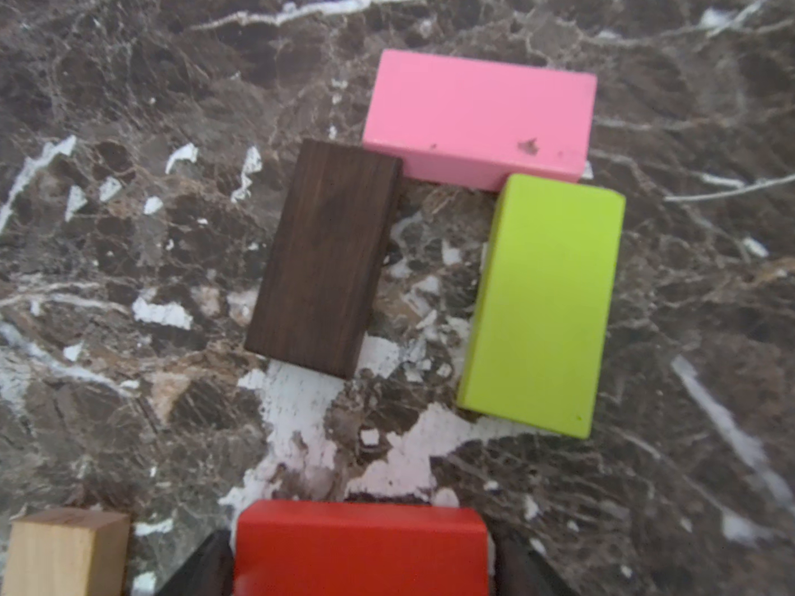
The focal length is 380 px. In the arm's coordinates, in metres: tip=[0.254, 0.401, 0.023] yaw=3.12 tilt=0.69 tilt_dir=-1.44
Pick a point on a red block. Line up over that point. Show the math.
Red block: pixel (360, 582)
Where the gripper would land: (363, 552)
Gap right in the image ≈ 0.000 m
Gap up in the image ≈ -0.004 m
Image right, in the arm's axes = (cos(yaw), sin(yaw)) = (cos(3.12), sin(3.12)) = (-1.000, 0.022)
Image up, in the arm's axes = (-sin(yaw), cos(yaw)) = (-0.022, -1.000)
Move = gap right · image right + gap up · image up = 0.000 · (-1.000, 0.022) + (-0.004) · (-0.022, -1.000) = (0.000, 0.004) m
Target = tip + move = (0.254, 0.401) + (0.000, 0.004) = (0.254, 0.405) m
Distance to move = √(0.000² + 0.004²) = 0.004 m
Lined up to begin with (within 0.02 m)? 0.004 < 0.02, so yes
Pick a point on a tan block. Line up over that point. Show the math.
Tan block: pixel (60, 587)
Where the gripper would land: (363, 552)
Gap right in the image ≈ -0.079 m
Gap up in the image ≈ -0.010 m
Image right, in the arm's axes = (cos(yaw), sin(yaw)) = (cos(3.12), sin(3.12)) = (-1.000, 0.022)
Image up, in the arm's axes = (-sin(yaw), cos(yaw)) = (-0.022, -1.000)
Move = gap right · image right + gap up · image up = -0.079 · (-1.000, 0.022) + (-0.010) · (-0.022, -1.000) = (0.079, 0.008) m
Target = tip + move = (0.254, 0.401) + (0.079, 0.008) = (0.333, 0.409) m
Distance to move = √(0.079² + 0.008²) = 0.079 m
Lined up to begin with (within 0.02 m)? 0.079 ≥ 0.02, so no
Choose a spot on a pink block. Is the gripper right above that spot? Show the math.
Pink block: pixel (476, 116)
Where the gripper would land: (363, 552)
Gap right in the image ≈ 0.033 m
Gap up in the image ≈ 0.107 m
Image right, in the arm's axes = (cos(yaw), sin(yaw)) = (cos(3.12), sin(3.12)) = (-1.000, 0.022)
Image up, in the arm's axes = (-sin(yaw), cos(yaw)) = (-0.022, -1.000)
Move = gap right · image right + gap up · image up = 0.033 · (-1.000, 0.022) + 0.107 · (-0.022, -1.000) = (-0.035, -0.106) m
Target = tip + move = (0.254, 0.401) + (-0.035, -0.106) = (0.219, 0.295) m
Distance to move = √((-0.035)² + (-0.106)²) = 0.112 m
Lined up (within 0.02 m)? 0.112 ≥ 0.02, so no
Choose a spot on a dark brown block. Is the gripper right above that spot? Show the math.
Dark brown block: pixel (322, 259)
Where the gripper would land: (363, 552)
Gap right in the image ≈ -0.011 m
Gap up in the image ≈ 0.070 m
Image right, in the arm's axes = (cos(yaw), sin(yaw)) = (cos(3.12), sin(3.12)) = (-1.000, 0.022)
Image up, in the arm's axes = (-sin(yaw), cos(yaw)) = (-0.022, -1.000)
Move = gap right · image right + gap up · image up = -0.011 · (-1.000, 0.022) + 0.070 · (-0.022, -1.000) = (0.009, -0.070) m
Target = tip + move = (0.254, 0.401) + (0.009, -0.070) = (0.263, 0.331) m
Distance to move = √(0.009² + (-0.070)²) = 0.071 m
Lined up (within 0.02 m)? 0.071 ≥ 0.02, so no
